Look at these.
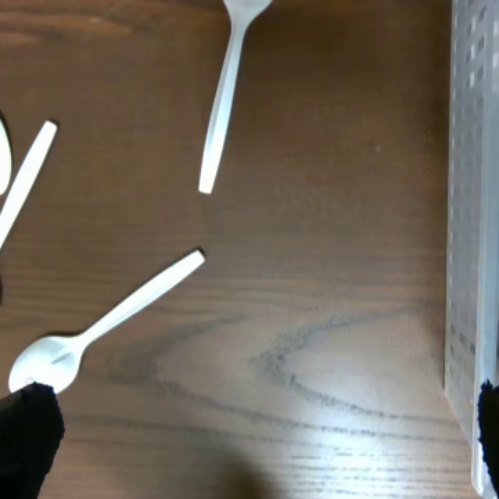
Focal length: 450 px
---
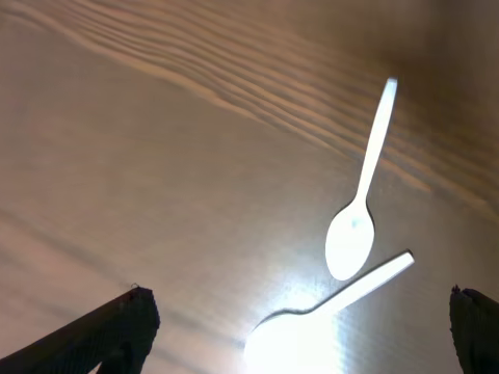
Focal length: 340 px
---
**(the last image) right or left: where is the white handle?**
right

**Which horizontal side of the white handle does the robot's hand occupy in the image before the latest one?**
right

